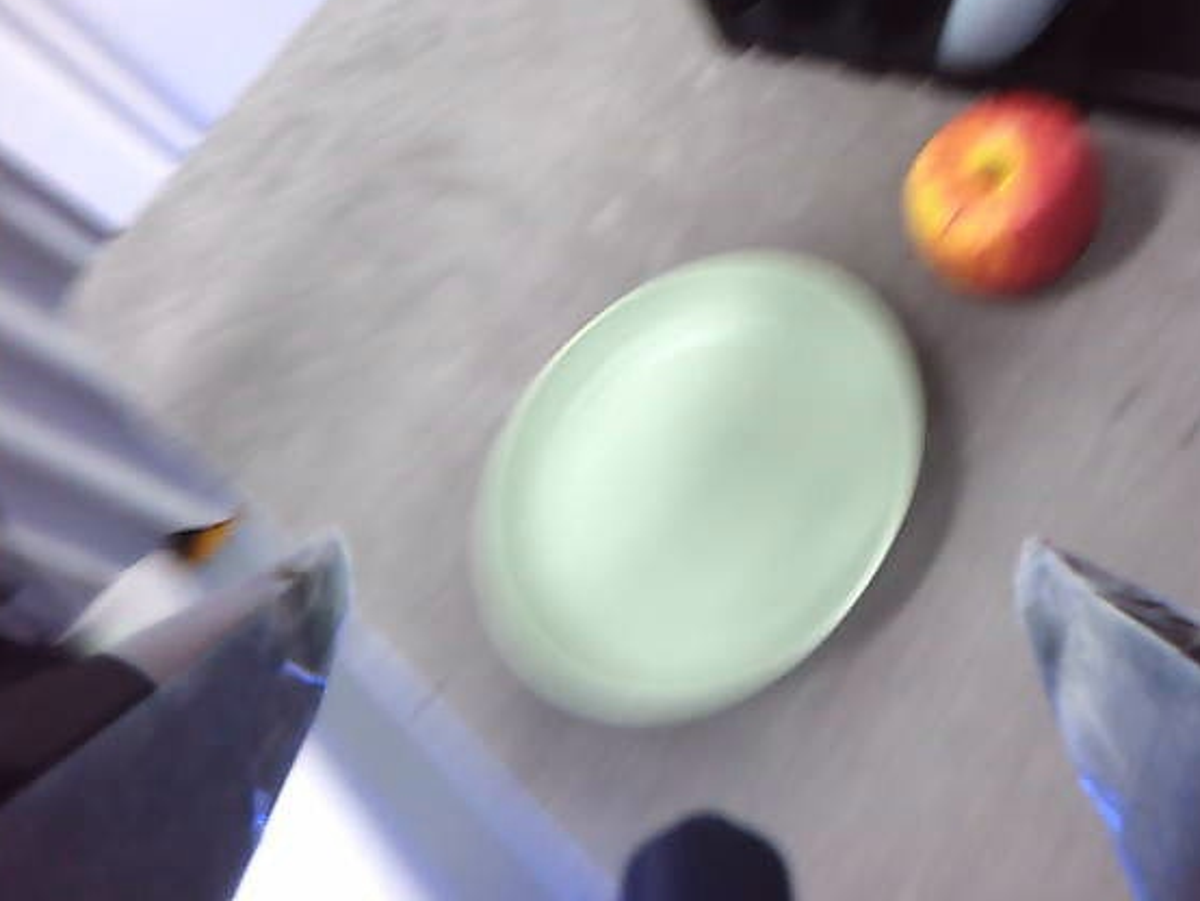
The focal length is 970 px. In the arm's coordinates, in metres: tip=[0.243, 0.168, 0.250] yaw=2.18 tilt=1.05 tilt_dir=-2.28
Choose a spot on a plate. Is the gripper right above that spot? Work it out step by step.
Plate: at (707, 479)
Spot straight below the gripper: (969, 869)
Error right in the image ≈ -0.088 m
Error up in the image ≈ 0.159 m
Image right, in the arm's axes = (cos(yaw), sin(yaw)) = (cos(2.18), sin(2.18)) = (-0.572, 0.820)
Image up, in the arm's axes = (-sin(yaw), cos(yaw)) = (-0.820, -0.572)
Move = error right × image right + error up × image up = -0.088 × (-0.572, 0.820) + 0.159 × (-0.820, -0.572) = (-0.080, -0.163) m
Target = tip + move = (0.243, 0.168) + (-0.080, -0.163) = (0.163, 0.005) m
Distance to move = √((-0.080)² + (-0.163)²) = 0.182 m
Lined up (within 0.02 m)? 0.182 ≥ 0.02, so no
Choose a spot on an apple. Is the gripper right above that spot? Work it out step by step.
Apple: at (1003, 191)
Spot straight below the gripper: (969, 869)
Error right in the image ≈ 0.058 m
Error up in the image ≈ 0.214 m
Image right, in the arm's axes = (cos(yaw), sin(yaw)) = (cos(2.18), sin(2.18)) = (-0.572, 0.820)
Image up, in the arm's axes = (-sin(yaw), cos(yaw)) = (-0.820, -0.572)
Move = error right × image right + error up × image up = 0.058 × (-0.572, 0.820) + 0.214 × (-0.820, -0.572) = (-0.209, -0.075) m
Target = tip + move = (0.243, 0.168) + (-0.209, -0.075) = (0.034, 0.093) m
Distance to move = √((-0.209)² + (-0.075)²) = 0.222 m
Lined up (within 0.02 m)? 0.222 ≥ 0.02, so no
